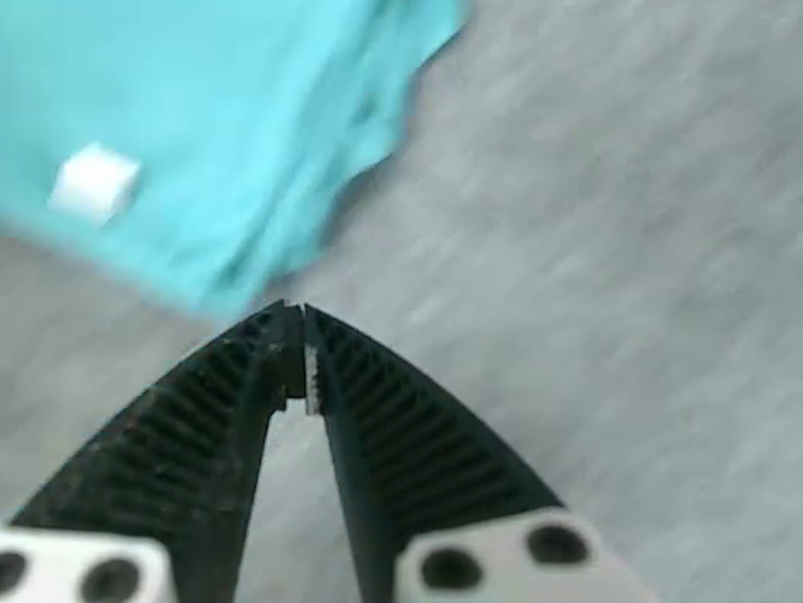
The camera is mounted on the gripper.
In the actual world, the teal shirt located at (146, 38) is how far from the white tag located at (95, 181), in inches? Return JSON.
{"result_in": 1.9}
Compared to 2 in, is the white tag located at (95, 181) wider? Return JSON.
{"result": false}
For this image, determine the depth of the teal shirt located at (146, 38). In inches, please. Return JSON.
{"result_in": 8.1}
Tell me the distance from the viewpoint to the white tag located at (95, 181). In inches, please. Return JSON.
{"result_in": 8.5}
